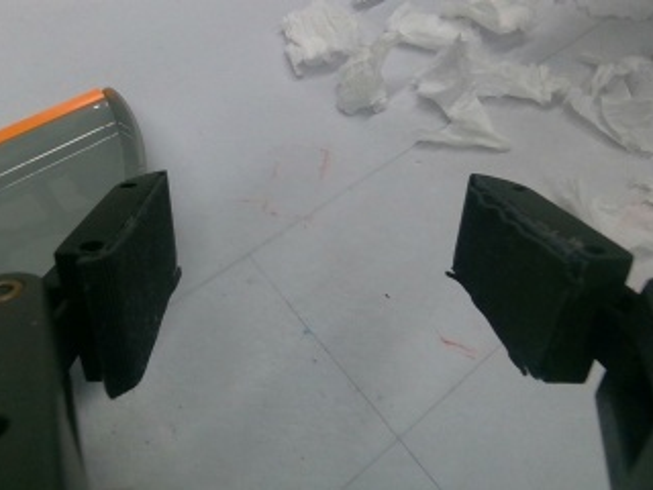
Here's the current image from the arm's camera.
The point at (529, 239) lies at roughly 0.087 m from the camera.
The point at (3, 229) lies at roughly 0.188 m from the camera.
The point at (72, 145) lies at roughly 0.213 m from the camera.
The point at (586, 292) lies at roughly 0.078 m from the camera.
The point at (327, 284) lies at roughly 0.184 m from the camera.
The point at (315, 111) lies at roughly 0.236 m from the camera.
